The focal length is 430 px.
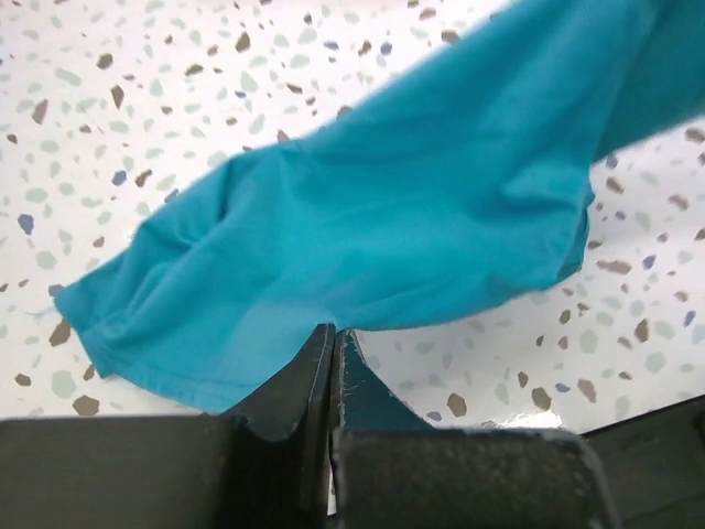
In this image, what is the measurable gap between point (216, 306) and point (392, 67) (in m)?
0.295

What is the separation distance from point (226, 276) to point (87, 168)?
0.636ft

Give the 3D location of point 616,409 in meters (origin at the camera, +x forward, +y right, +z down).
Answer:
(0.351, 0.212, 0.117)

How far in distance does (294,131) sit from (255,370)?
0.230 meters

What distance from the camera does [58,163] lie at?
0.399 metres

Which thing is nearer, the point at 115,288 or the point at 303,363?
the point at 303,363

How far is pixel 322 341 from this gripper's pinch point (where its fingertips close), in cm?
2.3

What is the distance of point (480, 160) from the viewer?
24.6 cm

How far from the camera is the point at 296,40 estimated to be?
444 millimetres

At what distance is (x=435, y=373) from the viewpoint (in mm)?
355

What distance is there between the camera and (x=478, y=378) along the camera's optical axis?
355 millimetres

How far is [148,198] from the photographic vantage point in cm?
39.1

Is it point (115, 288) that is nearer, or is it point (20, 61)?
point (115, 288)

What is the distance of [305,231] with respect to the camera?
1.065 ft

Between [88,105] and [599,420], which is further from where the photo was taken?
[88,105]

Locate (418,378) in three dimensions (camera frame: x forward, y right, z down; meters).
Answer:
(0.354, 0.048, 0.091)

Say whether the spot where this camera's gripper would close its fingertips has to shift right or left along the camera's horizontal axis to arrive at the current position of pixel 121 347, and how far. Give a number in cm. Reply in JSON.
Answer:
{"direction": "left", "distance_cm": 17.9}

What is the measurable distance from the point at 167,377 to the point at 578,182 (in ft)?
1.038

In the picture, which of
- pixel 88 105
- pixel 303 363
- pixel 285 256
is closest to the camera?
pixel 303 363

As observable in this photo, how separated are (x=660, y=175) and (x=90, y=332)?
53.2 cm

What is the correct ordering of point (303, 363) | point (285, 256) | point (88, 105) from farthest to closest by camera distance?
point (88, 105)
point (285, 256)
point (303, 363)

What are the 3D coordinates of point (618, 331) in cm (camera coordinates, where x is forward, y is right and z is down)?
(36.9, 22.4, 5.5)

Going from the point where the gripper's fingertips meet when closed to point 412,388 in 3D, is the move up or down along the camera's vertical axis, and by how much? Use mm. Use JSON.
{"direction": "down", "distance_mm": 74}

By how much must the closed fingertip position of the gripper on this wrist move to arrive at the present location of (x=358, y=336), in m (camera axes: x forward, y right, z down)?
(0.215, 0.007, 0.033)

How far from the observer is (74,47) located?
435 mm

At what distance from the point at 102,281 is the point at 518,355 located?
13.85 inches

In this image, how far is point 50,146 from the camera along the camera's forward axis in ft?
1.325
